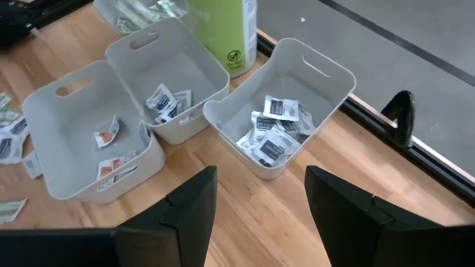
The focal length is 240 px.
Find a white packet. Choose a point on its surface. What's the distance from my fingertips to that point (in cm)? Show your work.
Where the fingertips would meet: at (265, 174), depth: about 10.9 cm
White packet: at (280, 108), depth: about 39.2 cm
Ahead = object depth - fingertip depth = 39.2 - 10.9 = 28.3 cm
Right of the fingertips: about 5.3 cm
Down from the fingertips: about -5.9 cm
Distance = sqrt(ahead^2 + right^2 + down^2) = sqrt(28.3^2 + 5.3^2 + (-5.9)^2) = 29.4 cm
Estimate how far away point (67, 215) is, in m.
0.352
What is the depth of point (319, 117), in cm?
39.7
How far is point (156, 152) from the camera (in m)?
0.331
